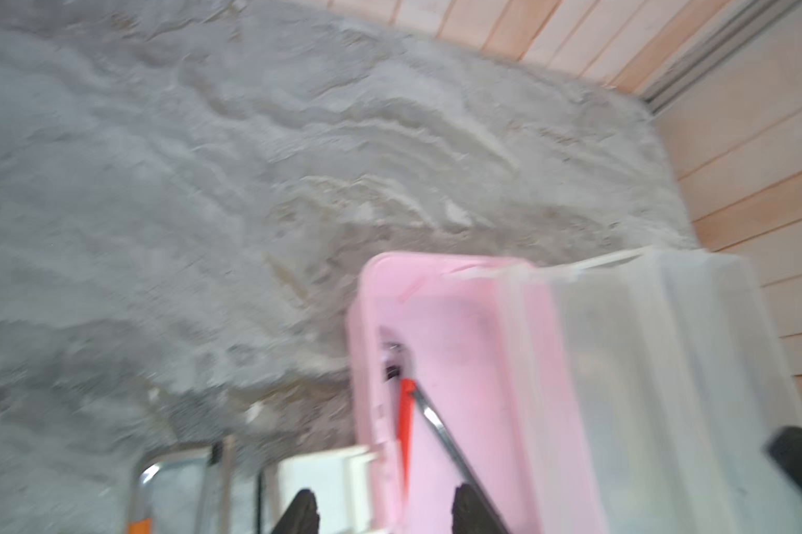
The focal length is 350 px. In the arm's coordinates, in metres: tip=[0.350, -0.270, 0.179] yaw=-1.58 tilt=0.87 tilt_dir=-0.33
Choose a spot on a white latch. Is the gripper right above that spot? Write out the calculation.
White latch: pixel (327, 493)
Where the gripper would land: (311, 476)
Offset right in the picture ~ 0.010 m
Offset up in the picture ~ -0.008 m
Picture right, in the arm's axes = (cos(yaw), sin(yaw)) = (cos(-1.58), sin(-1.58)) = (-0.009, -1.000)
Picture up, in the arm's axes = (-sin(yaw), cos(yaw)) = (1.000, -0.009)
Move = offset right * picture right + offset up * picture up = 0.010 * (-0.009, -1.000) + (-0.008) * (1.000, -0.009) = (-0.008, -0.010) m
Target = tip + move = (0.350, -0.270) + (-0.008, -0.010) = (0.342, -0.280) m
Distance to move = sqrt((-0.008)**2 + (-0.010)**2) = 0.013 m
Lined up (within 0.02 m)? 0.013 < 0.02, so yes
